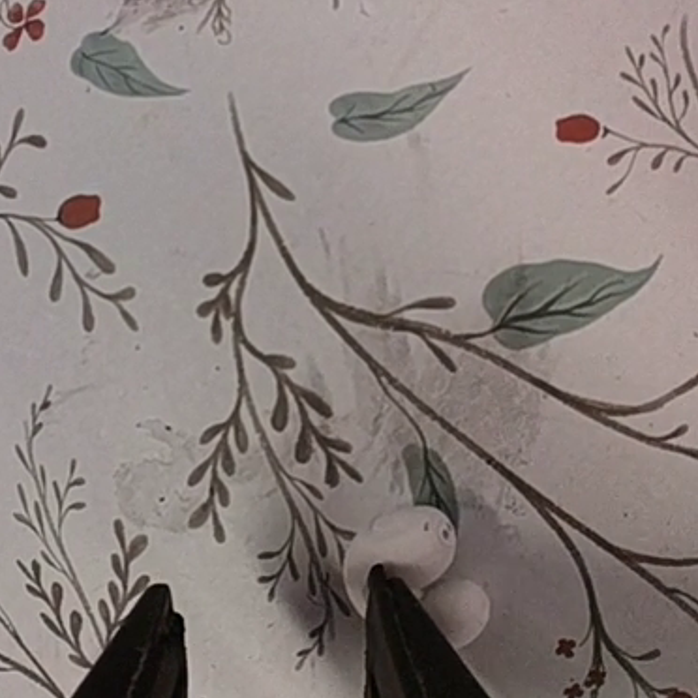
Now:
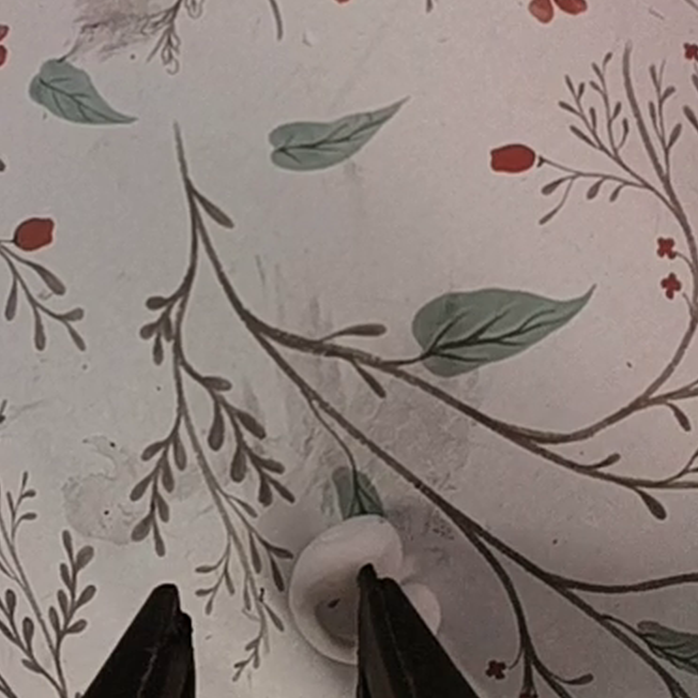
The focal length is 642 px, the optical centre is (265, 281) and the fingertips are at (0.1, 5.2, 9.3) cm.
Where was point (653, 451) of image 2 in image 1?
out of view
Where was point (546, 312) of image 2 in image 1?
[615, 283]
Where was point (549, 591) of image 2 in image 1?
[620, 565]
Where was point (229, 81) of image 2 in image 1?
[285, 51]
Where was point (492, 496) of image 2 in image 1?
[563, 470]
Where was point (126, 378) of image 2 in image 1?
[182, 358]
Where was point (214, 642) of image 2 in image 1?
[276, 630]
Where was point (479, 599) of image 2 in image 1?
[550, 576]
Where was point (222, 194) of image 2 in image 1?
[281, 166]
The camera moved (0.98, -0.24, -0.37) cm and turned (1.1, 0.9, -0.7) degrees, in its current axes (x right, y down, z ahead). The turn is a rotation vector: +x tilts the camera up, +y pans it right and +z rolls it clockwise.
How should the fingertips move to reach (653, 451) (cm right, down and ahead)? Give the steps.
Same point in image 1: out of view, so can't triangulate
Estimated depth ≈ 9.4 cm
Right of the camera ≈ 6.7 cm
Down from the camera ≈ 2.9 cm
From the fingertips = (right, down, depth) − fingertips = (6.7, 2.9, 9.4) − (0.1, 5.2, 9.3) = (6.6, -2.3, 0.1) cm
Would closing now pinch that exact spot? no
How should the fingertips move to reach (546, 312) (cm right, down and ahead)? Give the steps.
Same point in image 1: (615, 283)
Lens distortion: too large to triangulate
Estimated depth ≈ 10.3 cm
Right of the camera ≈ 4.8 cm
Down from the camera ≈ 0.5 cm
From the fingertips = (right, down, depth) − fingertips = (4.8, 0.5, 10.3) − (0.1, 5.2, 9.3) = (4.7, -4.7, 1.0) cm
Would closing now pinch that exact spot? no
